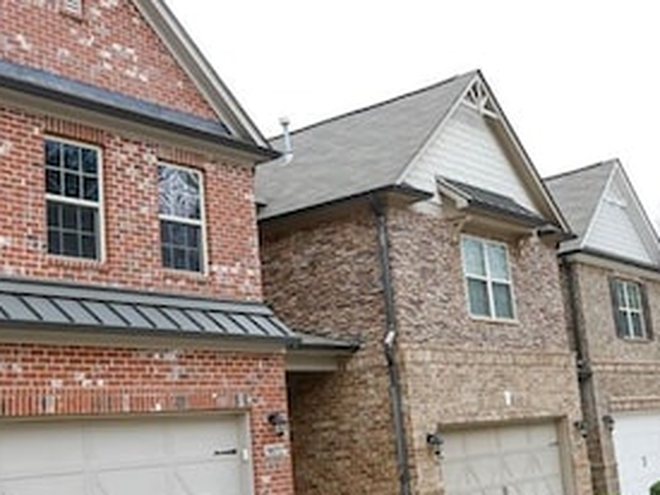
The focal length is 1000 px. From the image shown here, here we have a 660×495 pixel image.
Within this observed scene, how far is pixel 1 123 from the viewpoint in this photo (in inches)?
491

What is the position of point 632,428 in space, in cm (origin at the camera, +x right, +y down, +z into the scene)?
(744, 447, 2415)

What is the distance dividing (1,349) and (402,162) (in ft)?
28.0

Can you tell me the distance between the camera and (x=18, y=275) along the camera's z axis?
39.9 feet

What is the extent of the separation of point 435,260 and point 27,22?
8.17 metres

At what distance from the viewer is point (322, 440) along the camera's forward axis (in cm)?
1741

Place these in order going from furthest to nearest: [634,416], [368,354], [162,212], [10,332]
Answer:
[634,416] → [368,354] → [162,212] → [10,332]

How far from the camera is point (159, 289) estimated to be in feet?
45.6

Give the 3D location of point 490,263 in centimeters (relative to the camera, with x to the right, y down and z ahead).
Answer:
(324, 32, 1991)

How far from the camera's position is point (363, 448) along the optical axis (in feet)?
55.4

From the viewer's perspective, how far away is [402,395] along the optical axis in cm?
1645

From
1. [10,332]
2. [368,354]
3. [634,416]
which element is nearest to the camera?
[10,332]

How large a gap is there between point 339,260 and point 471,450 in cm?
427

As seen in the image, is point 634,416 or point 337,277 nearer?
point 337,277

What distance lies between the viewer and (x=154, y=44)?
15097 millimetres

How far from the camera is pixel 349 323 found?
17.3m

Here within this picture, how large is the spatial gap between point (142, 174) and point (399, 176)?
496 cm

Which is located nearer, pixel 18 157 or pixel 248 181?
pixel 18 157

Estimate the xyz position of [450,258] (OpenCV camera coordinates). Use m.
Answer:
(2.25, 0.20, 18.54)

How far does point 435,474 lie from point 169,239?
19.8 ft

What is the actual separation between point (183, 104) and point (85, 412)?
5221 millimetres

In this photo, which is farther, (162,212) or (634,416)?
(634,416)

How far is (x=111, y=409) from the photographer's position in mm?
12412
